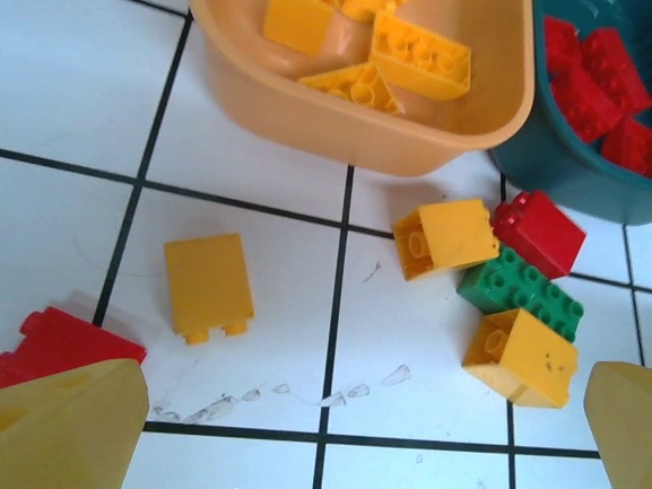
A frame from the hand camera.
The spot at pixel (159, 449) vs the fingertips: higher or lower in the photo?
lower
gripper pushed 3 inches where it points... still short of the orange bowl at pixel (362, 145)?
yes
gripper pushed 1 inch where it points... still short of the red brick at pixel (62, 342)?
yes
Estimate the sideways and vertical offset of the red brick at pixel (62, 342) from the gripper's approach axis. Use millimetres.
left: 110 millimetres, down: 39 millimetres
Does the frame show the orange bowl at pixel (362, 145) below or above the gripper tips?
above
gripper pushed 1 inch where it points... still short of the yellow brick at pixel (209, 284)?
yes
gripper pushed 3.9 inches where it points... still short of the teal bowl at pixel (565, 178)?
yes
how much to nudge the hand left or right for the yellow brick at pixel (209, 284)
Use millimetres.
left: 64 millimetres
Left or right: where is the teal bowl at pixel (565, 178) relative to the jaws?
right
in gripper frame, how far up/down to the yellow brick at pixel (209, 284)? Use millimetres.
down: 34 millimetres
